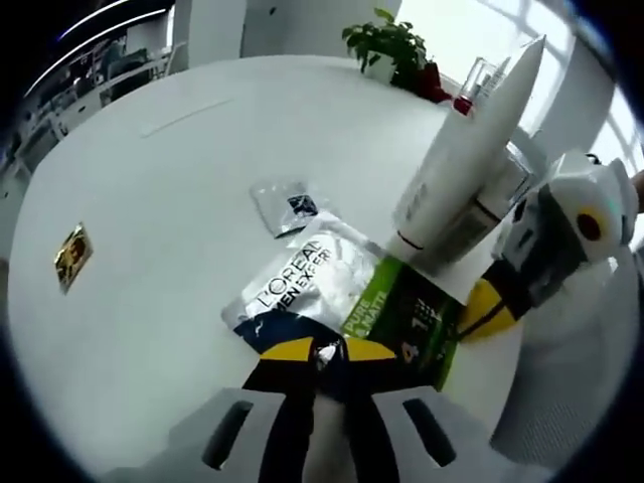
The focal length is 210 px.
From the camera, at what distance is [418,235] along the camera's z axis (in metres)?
0.13

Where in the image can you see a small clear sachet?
[285,204]

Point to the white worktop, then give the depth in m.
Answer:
(151, 201), 0.154 m

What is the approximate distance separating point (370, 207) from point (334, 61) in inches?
43.83

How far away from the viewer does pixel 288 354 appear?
82 mm

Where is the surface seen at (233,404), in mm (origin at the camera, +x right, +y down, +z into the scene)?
(-29, 51, 48)

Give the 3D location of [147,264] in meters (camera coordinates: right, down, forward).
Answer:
(-0.140, 0.018, 0.123)

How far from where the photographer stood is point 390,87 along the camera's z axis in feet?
2.10

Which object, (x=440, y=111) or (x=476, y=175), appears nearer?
(x=476, y=175)

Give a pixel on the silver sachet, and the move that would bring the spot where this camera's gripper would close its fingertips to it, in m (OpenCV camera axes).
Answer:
(302, 284), offset (-0.014, -0.022, 0.017)

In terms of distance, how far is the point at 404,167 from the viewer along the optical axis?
26.2 centimetres

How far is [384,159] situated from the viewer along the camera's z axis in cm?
26.2

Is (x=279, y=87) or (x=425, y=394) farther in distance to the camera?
(x=279, y=87)

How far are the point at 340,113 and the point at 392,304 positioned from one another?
336 millimetres

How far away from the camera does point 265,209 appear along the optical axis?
0.571 feet

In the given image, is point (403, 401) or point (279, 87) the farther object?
point (279, 87)

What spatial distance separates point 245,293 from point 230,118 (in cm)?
27.4

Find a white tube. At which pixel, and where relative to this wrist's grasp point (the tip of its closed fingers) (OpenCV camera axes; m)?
[468,151], offset (0.072, -0.094, -0.044)

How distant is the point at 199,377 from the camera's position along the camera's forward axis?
93 millimetres

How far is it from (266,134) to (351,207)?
157 mm

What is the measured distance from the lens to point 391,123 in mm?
359
